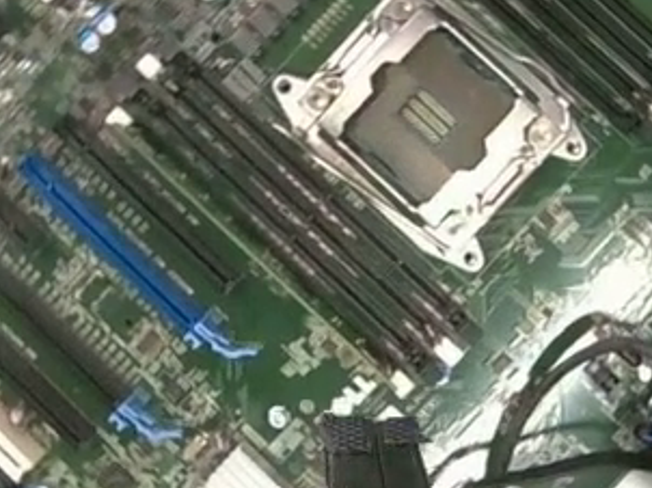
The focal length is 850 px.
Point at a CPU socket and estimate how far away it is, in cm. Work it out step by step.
Position in the image: (426, 113)
Edges: (362, 195), (495, 39)
Size in the image = √((495 − 362)² + (195 − 39)²) = 205 px
Physical size ≈ 7.6 cm
Depth = focal length × physical size / size in the image = 850 × 7.6 / 205 = 31.5 cm
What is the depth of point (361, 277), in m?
0.32
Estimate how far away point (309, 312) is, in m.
0.32
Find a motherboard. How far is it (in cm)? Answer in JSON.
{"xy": [324, 117], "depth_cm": 31.2}
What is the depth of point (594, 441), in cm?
31.0
